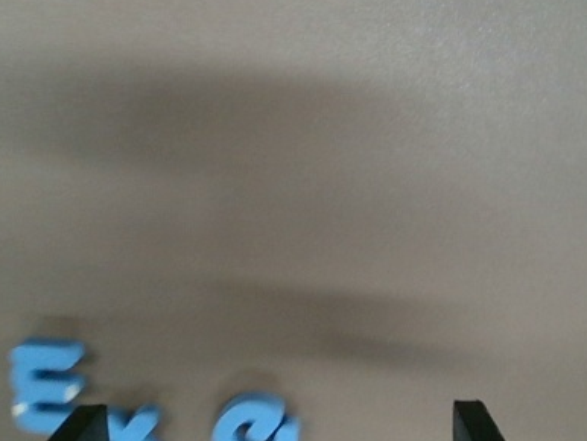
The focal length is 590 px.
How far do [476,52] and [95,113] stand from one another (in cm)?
13.6

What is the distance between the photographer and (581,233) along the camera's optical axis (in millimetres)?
211

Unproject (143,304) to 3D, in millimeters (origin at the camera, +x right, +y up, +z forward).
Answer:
(-57, -32, 228)

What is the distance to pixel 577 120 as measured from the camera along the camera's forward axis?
202mm

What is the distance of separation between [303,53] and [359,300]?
93 millimetres

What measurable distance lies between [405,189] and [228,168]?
0.211 ft

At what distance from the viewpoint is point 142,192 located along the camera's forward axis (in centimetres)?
21.8

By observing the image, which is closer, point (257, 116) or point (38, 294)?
point (257, 116)

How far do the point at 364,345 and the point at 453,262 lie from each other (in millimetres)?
47

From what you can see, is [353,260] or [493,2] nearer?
[493,2]

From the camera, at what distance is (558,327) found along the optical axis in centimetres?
22.0

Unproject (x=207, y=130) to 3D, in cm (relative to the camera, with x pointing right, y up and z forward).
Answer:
(-3.0, 3.2, 21.1)

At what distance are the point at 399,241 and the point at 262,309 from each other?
5.8 cm

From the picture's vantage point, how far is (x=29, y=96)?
0.212m

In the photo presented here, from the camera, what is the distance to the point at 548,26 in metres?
0.195

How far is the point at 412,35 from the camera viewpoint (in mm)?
199

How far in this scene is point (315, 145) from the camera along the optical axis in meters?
0.210

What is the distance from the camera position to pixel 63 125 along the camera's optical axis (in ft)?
0.701

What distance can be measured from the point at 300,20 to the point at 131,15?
5.8 centimetres

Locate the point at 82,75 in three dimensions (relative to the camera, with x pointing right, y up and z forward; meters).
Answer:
(-0.074, 0.051, 0.209)
